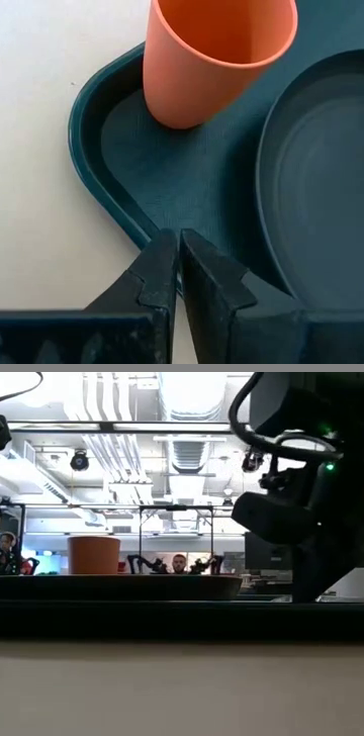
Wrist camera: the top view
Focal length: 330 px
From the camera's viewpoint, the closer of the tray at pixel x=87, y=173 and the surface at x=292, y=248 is the tray at pixel x=87, y=173.
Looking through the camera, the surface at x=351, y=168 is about 304 mm away.
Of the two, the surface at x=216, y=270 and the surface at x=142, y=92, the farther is the surface at x=142, y=92.
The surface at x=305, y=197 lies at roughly 282 mm from the camera.
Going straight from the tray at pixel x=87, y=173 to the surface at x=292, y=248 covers 166 mm.
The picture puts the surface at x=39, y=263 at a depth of 220 mm.
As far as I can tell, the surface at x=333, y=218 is 285 mm from the camera.
